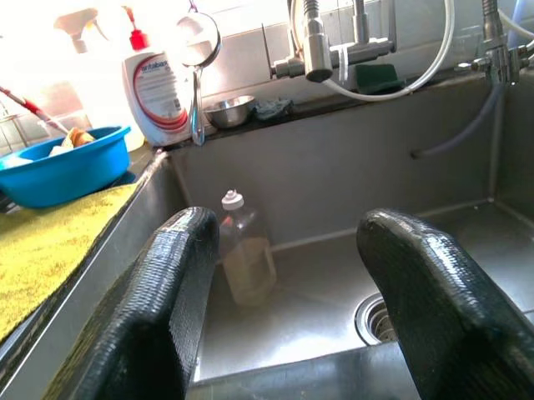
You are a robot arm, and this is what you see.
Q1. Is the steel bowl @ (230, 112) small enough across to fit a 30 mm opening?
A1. no

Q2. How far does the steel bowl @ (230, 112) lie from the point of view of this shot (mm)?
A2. 501

